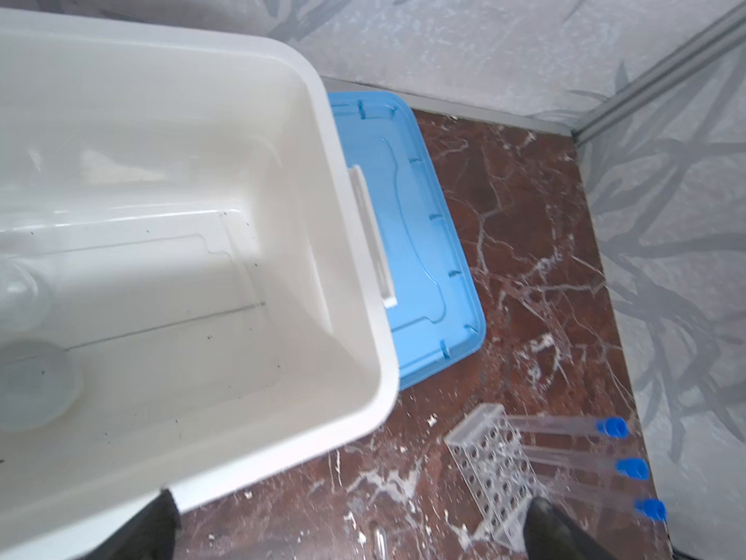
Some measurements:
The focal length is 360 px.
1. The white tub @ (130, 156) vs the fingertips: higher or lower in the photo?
higher
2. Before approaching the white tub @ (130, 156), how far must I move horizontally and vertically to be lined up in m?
0.155 metres to the left, 0.068 metres up
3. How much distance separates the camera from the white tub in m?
0.258 metres
